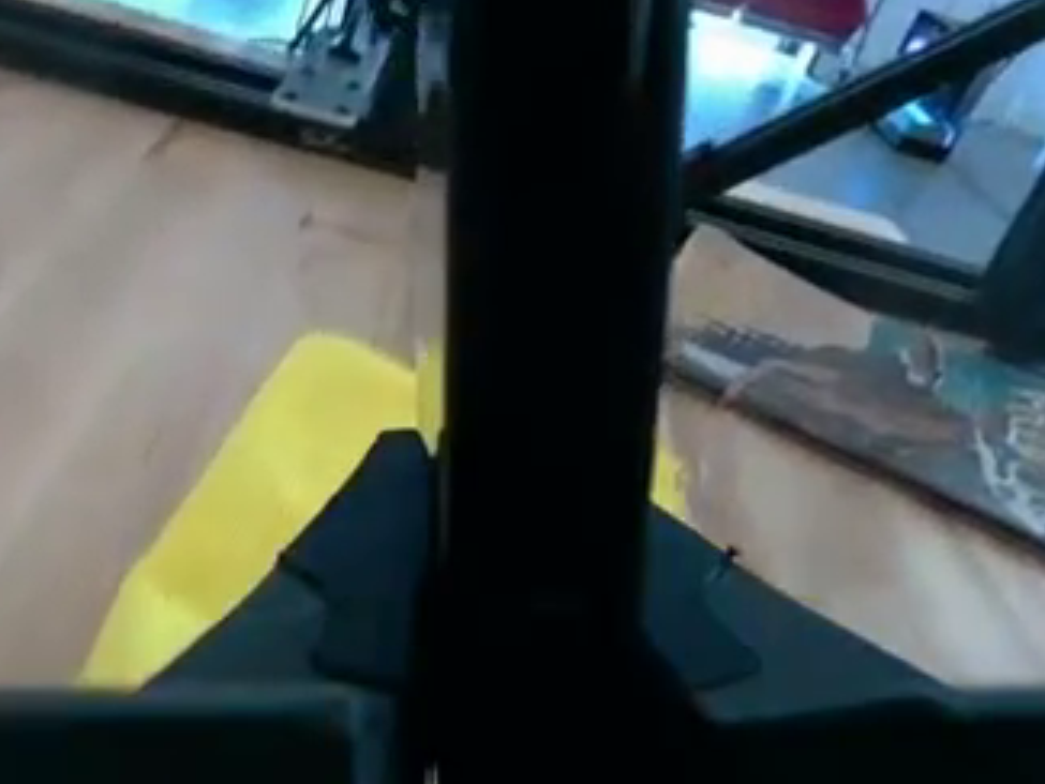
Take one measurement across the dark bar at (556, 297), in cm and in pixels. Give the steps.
Real span ≈ 1.2 cm
Opposite edges: (447, 295), (662, 300)
Span in pixels = √((662 − 447)² + (300 − 295)²) = 215 px
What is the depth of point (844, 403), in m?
0.479
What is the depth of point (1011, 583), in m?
0.397
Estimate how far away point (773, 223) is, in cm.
63.5
